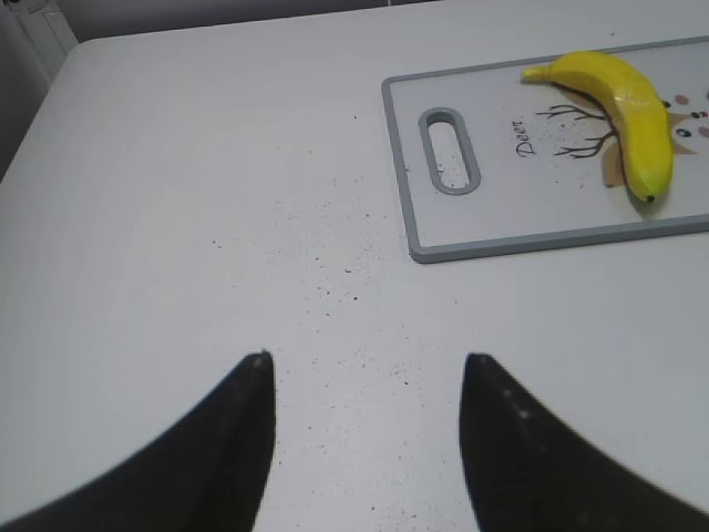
* **far object pixel x=174, y=504 vs pixel x=411, y=128:** Pixel x=411, y=128
* **depth reading for pixel x=342, y=232:** 43.1 cm
* **pixel x=83, y=217 distance from lens:** 46.6 cm
